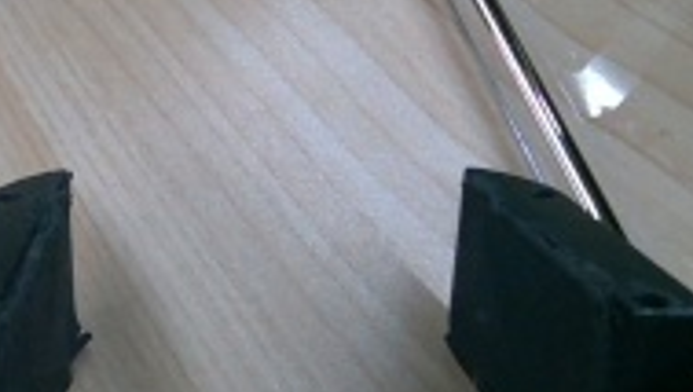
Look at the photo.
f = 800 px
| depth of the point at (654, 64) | 0.14 m |
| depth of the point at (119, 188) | 0.11 m |
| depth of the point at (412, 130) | 0.13 m |
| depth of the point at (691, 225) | 0.13 m |
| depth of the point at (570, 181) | 0.13 m |
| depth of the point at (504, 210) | 0.08 m |
